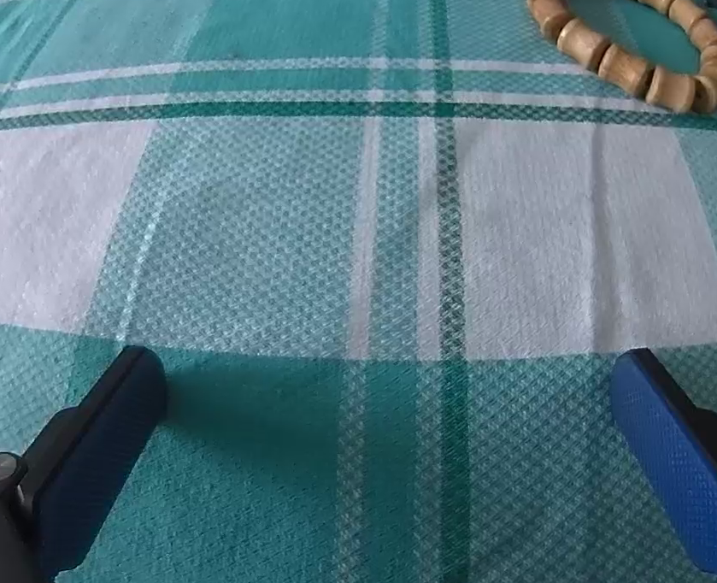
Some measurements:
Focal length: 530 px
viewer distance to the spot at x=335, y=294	12.4 cm
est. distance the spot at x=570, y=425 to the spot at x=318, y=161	9.4 cm
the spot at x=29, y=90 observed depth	16.6 cm
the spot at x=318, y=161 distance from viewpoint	14.3 cm
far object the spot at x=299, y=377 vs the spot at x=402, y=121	the spot at x=402, y=121
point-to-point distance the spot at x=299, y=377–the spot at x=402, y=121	8.0 cm
